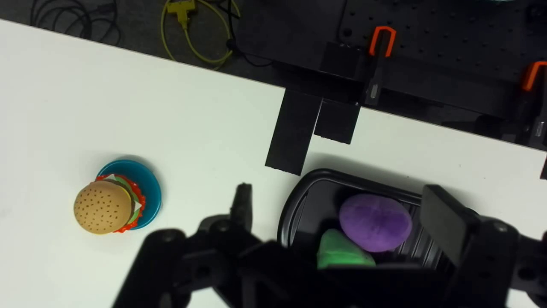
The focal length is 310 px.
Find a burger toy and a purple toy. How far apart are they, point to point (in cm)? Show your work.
Burger toy: pixel (118, 202), depth ≈ 39.6 cm
Purple toy: pixel (374, 217), depth ≈ 36.1 cm
Difference in the image plane ≈ 31.2 cm
Depth difference = 39.6 − 36.1 = 3.5 cm
Distance = √(difference in the image plane² + depth difference²) = √(31.2² + 3.5²) = 31.4 cm
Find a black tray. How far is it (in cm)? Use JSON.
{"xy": [325, 186], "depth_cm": 41.8}
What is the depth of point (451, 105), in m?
0.44
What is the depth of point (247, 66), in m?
1.19
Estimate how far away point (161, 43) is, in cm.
122.2
